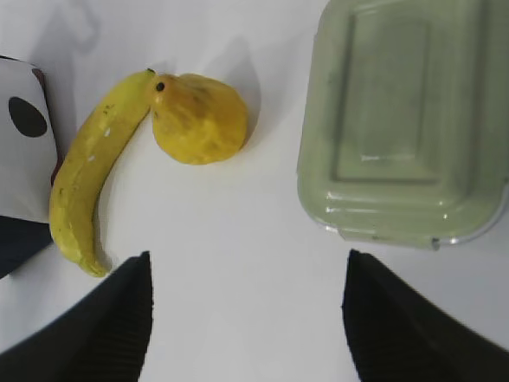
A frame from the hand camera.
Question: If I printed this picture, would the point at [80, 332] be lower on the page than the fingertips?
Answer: Yes.

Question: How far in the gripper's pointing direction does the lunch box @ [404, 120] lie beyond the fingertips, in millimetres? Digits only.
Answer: 106

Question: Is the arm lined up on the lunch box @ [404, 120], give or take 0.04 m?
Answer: No.

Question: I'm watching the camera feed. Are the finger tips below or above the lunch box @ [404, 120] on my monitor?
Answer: Below.

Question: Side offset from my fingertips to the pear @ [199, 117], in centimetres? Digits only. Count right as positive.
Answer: -2.9

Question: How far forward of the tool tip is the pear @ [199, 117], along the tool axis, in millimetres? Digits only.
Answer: 192

